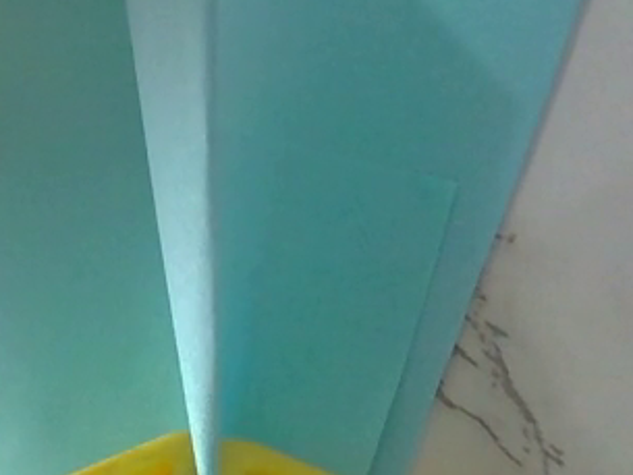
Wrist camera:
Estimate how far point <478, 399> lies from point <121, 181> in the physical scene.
The real-world distance between point <121, 181> and point <478, 399> is approximately 5.3 centimeters.
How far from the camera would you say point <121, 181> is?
Point <121, 181> is at a depth of 11.0 centimeters.
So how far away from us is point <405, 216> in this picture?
The distance from the camera to point <405, 216> is 9.8 centimeters.
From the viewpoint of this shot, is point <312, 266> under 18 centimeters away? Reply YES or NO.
YES
